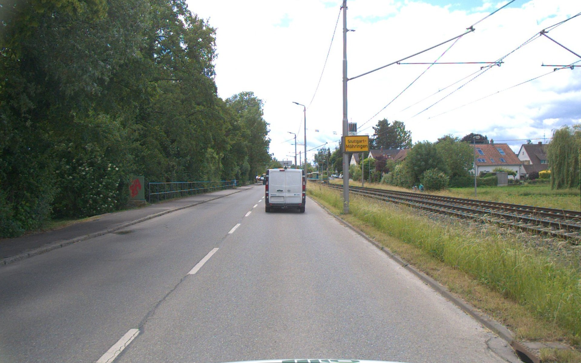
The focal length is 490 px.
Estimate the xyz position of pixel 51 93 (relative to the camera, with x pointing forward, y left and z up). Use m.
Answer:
(16.88, 8.42, 2.78)

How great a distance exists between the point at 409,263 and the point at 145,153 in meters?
23.9

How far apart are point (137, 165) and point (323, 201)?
11167 mm

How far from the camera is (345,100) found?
65.5 ft

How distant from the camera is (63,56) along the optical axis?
1220 cm

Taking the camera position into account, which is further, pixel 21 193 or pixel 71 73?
pixel 21 193

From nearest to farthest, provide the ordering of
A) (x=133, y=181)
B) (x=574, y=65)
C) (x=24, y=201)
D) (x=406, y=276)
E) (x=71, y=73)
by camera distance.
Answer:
(x=406, y=276) → (x=71, y=73) → (x=24, y=201) → (x=574, y=65) → (x=133, y=181)

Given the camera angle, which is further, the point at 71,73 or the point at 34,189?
the point at 34,189

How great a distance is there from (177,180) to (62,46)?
27943 millimetres

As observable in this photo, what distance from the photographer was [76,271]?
8447 millimetres

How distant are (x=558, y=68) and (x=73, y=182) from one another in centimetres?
2266

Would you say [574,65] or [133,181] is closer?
[574,65]

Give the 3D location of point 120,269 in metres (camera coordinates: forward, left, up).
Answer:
(8.50, 3.04, -1.51)

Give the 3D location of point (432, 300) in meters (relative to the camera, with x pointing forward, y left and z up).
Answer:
(6.30, -1.78, -1.50)

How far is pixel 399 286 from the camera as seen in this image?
22.9 ft

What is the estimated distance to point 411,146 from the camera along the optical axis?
75.3m

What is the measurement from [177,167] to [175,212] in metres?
15.7

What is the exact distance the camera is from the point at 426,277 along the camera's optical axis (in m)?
7.62

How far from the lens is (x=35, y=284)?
24.2 ft

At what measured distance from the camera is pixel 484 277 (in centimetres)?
677

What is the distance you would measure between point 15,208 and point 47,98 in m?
3.36

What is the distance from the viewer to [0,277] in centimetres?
805

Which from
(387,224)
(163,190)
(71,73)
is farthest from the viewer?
(163,190)
